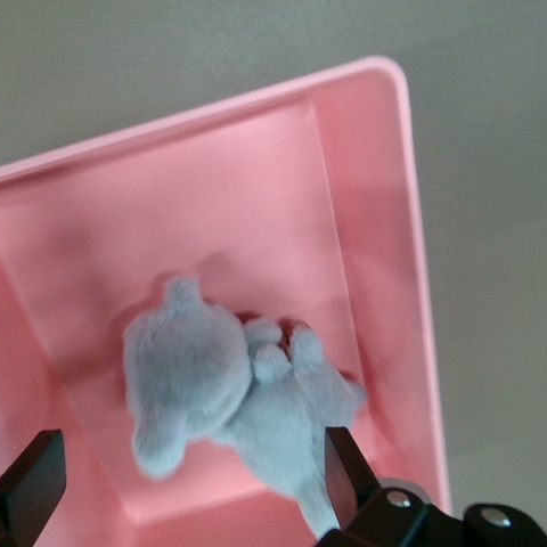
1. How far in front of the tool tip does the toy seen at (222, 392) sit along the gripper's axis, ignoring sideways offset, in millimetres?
95
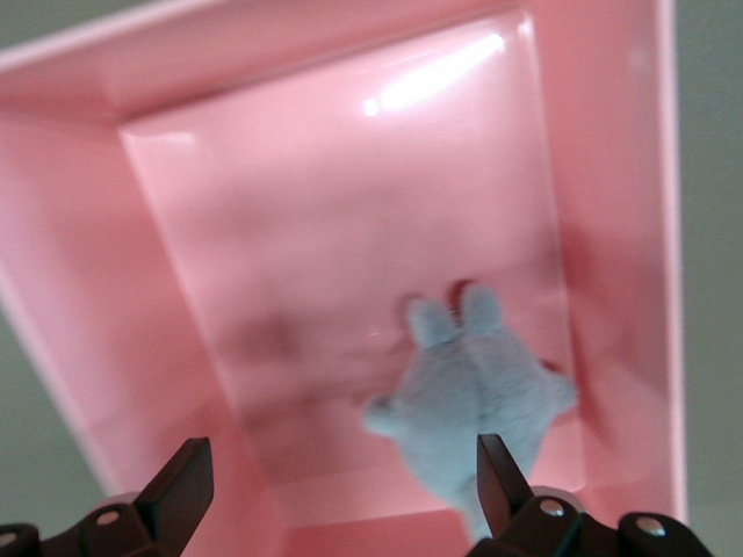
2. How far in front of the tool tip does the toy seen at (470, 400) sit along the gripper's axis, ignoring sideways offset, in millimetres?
63
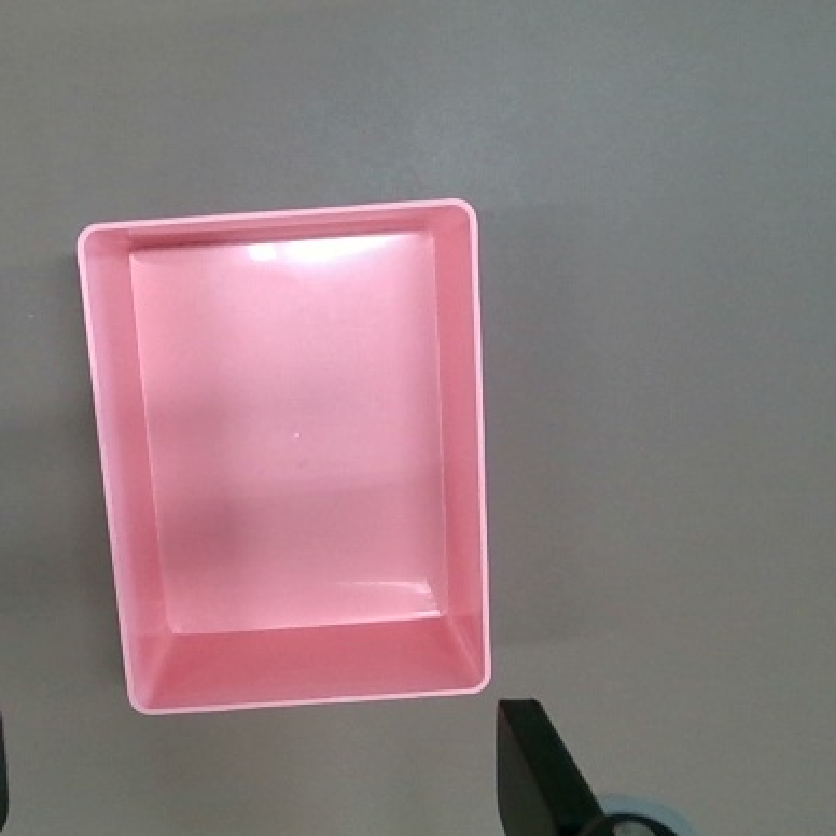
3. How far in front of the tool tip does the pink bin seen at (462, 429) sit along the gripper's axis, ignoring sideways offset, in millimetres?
407
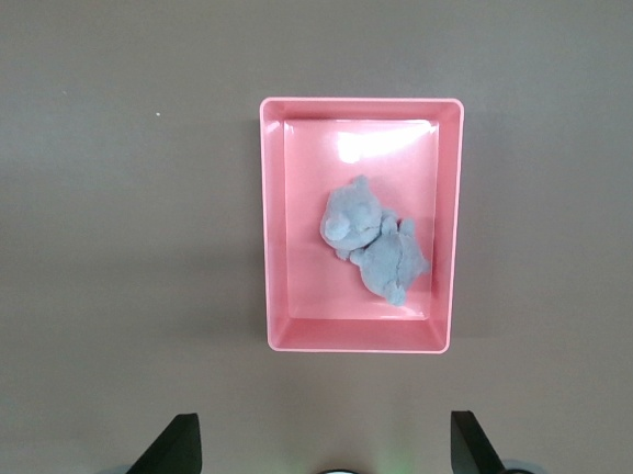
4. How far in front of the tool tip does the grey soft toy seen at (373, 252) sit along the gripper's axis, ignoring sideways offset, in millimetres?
428
